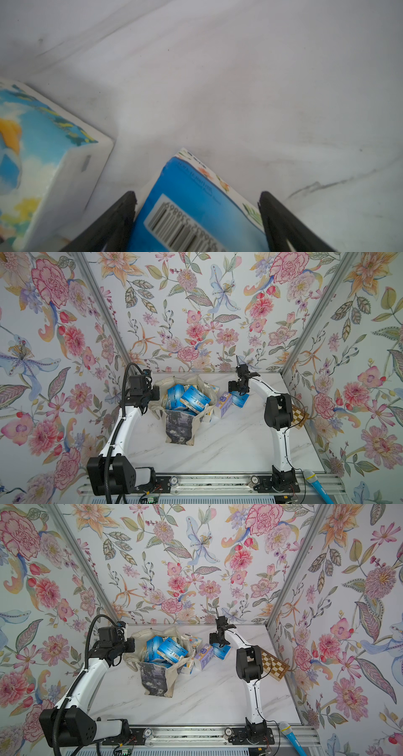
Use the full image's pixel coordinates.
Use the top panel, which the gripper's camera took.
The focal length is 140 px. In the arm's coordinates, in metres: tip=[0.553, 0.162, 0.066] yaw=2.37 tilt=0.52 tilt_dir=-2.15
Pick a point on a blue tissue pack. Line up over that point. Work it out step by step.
Blue tissue pack: pixel (196, 217)
Spot straight below the gripper: (197, 201)
Gap right in the picture ~ 0.001 m
Gap up in the picture ~ -0.001 m
Picture right, in the arm's axes = (cos(yaw), sin(yaw)) = (cos(2.37), sin(2.37)) = (-0.717, 0.697)
Picture up, in the arm's axes = (-sin(yaw), cos(yaw)) = (-0.697, -0.717)
Move = gap right * picture right + gap up * picture up = 0.001 * (-0.717, 0.697) + (-0.001) * (-0.697, -0.717) = (0.000, 0.001) m
Target = tip + move = (0.553, 0.162) + (0.000, 0.001) = (0.553, 0.163) m
Length of the move = sqrt(0.000**2 + 0.001**2) = 0.001 m
Lined up already (within 0.02 m)? 0.001 < 0.02, so yes
